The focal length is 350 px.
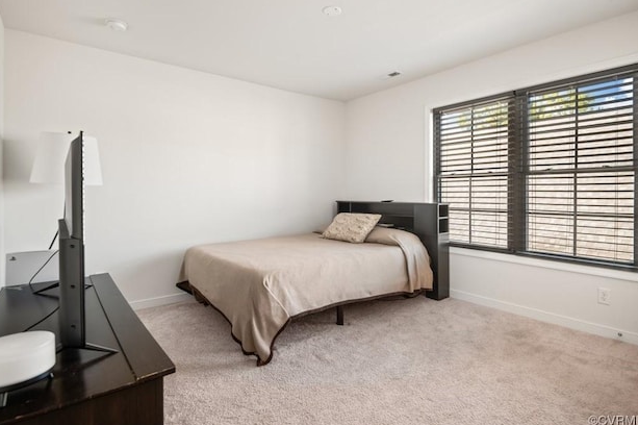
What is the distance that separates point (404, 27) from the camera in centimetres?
278

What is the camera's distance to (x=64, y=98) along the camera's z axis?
9.99ft

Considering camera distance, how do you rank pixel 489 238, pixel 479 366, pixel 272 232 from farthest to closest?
pixel 272 232
pixel 489 238
pixel 479 366

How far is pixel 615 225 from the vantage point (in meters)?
2.73

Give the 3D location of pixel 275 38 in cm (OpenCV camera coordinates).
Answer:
(-37, -147, 295)

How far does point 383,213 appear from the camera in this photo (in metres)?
4.24

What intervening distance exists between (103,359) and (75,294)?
0.23 metres

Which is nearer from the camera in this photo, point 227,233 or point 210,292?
point 210,292

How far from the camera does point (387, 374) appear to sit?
85.6 inches

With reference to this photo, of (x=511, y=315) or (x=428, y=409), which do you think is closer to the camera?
(x=428, y=409)

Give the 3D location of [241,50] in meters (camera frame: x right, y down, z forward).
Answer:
(-0.71, -1.48, 3.20)

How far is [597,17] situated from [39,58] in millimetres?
4480

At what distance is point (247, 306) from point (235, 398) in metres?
0.58

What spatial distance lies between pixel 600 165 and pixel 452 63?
5.39ft

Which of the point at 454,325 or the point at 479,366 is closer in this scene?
the point at 479,366

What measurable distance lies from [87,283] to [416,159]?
338 cm

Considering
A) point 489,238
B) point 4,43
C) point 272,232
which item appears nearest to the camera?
point 4,43

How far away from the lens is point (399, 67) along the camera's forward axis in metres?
3.65

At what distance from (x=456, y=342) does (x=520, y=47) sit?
2.67 metres

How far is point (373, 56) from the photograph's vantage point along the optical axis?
11.1 ft

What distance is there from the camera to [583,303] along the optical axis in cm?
284

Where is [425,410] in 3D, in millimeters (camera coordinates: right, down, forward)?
(546, 1020, 1801)

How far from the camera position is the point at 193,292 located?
3334 mm
